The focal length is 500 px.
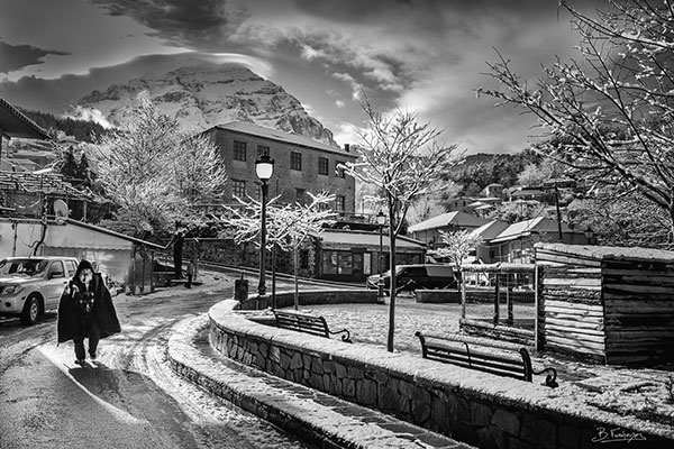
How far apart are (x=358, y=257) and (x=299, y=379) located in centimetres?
3650

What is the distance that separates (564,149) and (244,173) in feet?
153

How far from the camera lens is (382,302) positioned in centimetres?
2383

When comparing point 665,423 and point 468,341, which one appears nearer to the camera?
point 665,423

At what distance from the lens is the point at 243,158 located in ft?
167

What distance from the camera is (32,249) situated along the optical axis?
2334cm

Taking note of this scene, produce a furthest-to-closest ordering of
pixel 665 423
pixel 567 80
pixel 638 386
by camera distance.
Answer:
pixel 567 80
pixel 638 386
pixel 665 423

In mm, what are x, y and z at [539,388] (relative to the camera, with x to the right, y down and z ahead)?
(1661, 1348, 4105)

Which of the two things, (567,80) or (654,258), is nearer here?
(567,80)

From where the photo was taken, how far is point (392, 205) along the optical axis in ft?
29.8

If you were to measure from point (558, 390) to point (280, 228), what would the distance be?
633 inches

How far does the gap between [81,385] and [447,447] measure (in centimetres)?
553

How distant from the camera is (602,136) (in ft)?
18.3

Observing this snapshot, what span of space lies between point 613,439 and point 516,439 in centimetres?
83

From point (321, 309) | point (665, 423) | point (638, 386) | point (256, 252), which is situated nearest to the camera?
point (665, 423)

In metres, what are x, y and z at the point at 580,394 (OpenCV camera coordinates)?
(1.90, 1.33, 3.91)

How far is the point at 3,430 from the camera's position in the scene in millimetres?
5258

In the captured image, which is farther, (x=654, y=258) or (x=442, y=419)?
(x=654, y=258)

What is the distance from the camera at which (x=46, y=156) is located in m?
71.0

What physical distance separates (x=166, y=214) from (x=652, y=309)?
28.5 metres

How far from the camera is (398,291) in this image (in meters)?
30.6

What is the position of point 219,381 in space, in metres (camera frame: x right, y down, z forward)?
(-1.64, 2.19, 6.99)

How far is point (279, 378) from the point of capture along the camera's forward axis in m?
7.25
